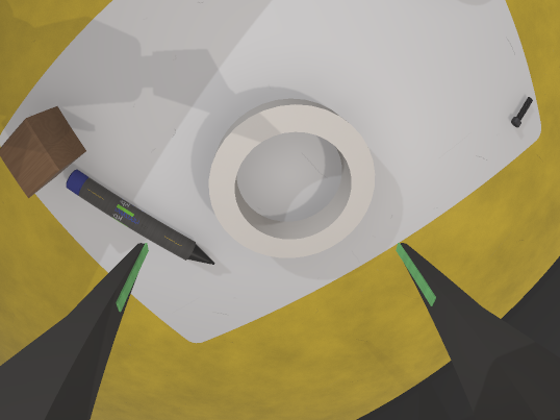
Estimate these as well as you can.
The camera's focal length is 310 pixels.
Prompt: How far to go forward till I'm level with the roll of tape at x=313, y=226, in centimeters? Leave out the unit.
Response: 8.4

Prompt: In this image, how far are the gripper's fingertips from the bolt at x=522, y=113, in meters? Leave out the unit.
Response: 0.243

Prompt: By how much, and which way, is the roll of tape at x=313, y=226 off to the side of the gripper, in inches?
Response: 1.3 to the right

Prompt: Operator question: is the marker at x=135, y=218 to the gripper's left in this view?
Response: Yes

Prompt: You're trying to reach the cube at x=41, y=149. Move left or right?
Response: left

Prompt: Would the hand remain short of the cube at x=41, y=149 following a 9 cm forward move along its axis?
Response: No

